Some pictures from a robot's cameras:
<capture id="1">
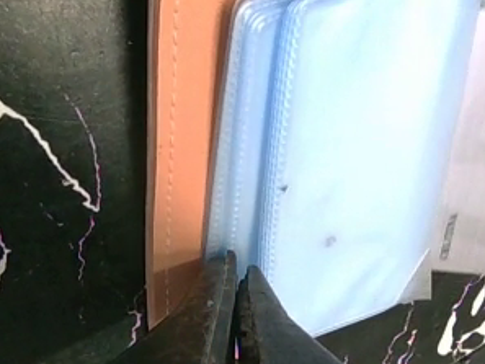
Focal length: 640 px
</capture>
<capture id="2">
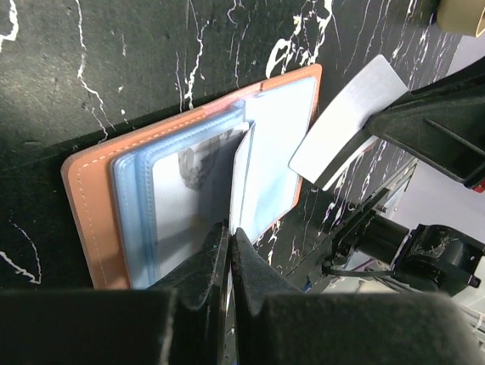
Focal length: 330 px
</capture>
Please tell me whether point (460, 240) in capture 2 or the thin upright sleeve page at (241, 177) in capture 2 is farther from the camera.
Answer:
Point (460, 240) in capture 2.
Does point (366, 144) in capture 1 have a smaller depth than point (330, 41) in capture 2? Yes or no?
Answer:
Yes.
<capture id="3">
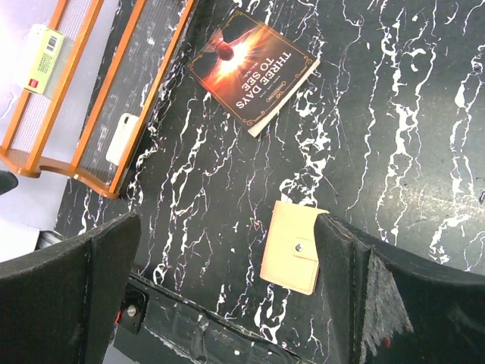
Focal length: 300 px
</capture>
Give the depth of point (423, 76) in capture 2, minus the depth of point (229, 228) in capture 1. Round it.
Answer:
31 centimeters.
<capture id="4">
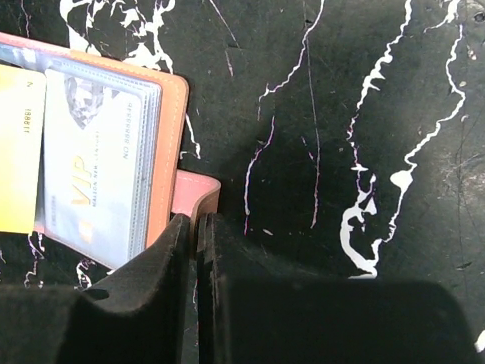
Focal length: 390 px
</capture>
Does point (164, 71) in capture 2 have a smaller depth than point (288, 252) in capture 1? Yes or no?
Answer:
Yes.
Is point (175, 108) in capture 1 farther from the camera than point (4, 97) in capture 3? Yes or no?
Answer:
No.
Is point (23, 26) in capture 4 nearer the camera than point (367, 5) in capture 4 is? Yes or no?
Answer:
No.
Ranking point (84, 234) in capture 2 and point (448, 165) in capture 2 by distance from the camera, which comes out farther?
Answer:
Point (448, 165) in capture 2.
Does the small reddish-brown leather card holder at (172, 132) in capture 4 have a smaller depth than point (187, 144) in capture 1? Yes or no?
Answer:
No.
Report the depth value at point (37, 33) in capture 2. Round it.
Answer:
Approximately 8 centimeters.
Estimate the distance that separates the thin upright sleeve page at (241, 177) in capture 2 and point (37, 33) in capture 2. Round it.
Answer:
Approximately 10 centimeters.
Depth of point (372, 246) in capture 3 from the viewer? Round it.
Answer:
Approximately 9 centimeters.
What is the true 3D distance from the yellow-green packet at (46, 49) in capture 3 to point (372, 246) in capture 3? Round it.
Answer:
Approximately 61 centimeters.
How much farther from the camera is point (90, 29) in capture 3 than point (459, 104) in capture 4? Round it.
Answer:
47 centimeters.
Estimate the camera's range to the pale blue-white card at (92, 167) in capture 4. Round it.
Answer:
Approximately 18 centimeters.
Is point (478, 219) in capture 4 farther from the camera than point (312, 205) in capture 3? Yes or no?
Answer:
No.
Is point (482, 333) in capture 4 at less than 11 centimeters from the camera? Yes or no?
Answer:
No.
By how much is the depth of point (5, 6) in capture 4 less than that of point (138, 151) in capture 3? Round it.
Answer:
43 centimeters.
